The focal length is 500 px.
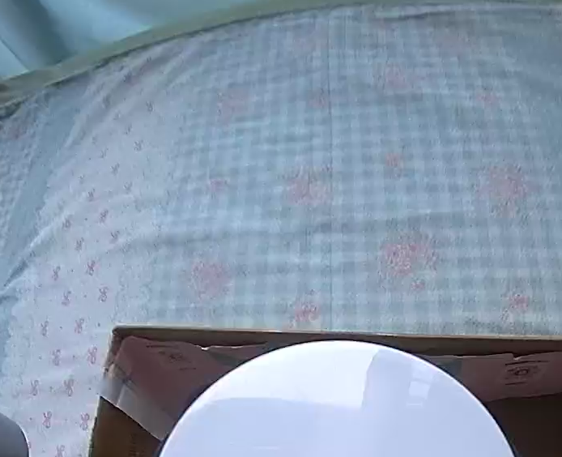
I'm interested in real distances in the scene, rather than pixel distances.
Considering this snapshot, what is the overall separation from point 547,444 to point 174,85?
1.754ft

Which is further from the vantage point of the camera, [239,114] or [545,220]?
[239,114]

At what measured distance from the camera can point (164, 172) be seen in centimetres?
50.5

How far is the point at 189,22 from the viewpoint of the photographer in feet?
2.179

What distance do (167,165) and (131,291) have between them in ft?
0.463

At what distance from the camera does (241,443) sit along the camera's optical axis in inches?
3.23

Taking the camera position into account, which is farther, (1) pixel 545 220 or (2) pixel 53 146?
(2) pixel 53 146

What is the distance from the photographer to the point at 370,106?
469 mm

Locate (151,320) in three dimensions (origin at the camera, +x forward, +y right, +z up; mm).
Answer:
(417, -113, -76)

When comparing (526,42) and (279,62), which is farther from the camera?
(279,62)

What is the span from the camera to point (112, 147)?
556 millimetres

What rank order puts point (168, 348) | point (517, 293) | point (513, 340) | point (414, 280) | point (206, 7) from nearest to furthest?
point (513, 340) → point (168, 348) → point (517, 293) → point (414, 280) → point (206, 7)

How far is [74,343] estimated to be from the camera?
1.407 ft

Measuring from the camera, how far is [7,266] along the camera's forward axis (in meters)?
0.516

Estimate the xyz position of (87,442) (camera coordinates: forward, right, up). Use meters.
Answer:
(0.372, -0.169, -0.173)

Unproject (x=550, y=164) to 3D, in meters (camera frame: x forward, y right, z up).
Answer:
(0.385, 0.229, 0.064)

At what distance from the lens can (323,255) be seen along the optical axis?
1.311ft

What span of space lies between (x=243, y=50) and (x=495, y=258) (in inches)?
15.04

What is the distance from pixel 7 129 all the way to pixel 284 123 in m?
0.460

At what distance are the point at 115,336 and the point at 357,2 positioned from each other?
0.480 m

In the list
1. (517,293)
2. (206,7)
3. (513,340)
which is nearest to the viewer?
(513,340)

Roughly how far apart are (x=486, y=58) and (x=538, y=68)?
55 mm

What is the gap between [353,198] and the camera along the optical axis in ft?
1.374
